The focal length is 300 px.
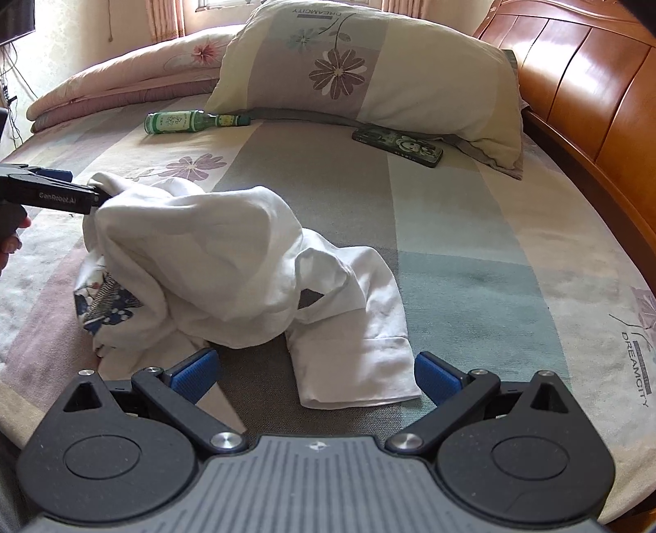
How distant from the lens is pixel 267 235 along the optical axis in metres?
0.16

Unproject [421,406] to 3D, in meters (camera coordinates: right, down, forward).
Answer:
(0.077, 0.092, 0.204)

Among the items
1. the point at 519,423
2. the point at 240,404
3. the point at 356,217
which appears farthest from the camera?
the point at 356,217

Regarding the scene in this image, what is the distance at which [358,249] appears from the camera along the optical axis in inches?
11.25

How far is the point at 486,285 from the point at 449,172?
25.0cm

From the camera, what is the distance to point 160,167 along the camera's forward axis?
1.451ft

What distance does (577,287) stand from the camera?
0.28 meters

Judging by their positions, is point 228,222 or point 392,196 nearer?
point 228,222

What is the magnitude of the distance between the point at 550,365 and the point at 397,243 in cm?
20.4

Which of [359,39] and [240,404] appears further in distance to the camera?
[359,39]

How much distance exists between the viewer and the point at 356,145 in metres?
0.49

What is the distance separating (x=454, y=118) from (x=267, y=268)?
498mm

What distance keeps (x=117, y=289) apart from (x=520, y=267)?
38.6 centimetres

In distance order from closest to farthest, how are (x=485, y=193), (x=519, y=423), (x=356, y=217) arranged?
(x=519, y=423) < (x=356, y=217) < (x=485, y=193)

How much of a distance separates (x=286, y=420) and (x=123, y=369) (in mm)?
125

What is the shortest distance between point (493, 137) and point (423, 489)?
1.965ft

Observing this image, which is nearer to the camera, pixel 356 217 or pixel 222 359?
pixel 222 359

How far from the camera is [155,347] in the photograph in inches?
7.53

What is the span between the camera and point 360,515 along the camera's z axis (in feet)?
0.12

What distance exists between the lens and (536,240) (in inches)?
13.16

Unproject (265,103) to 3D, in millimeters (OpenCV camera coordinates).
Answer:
(-107, -364, 544)

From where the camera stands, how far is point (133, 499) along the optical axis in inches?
1.34

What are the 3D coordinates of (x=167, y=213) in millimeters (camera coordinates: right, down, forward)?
(-76, -35, 139)
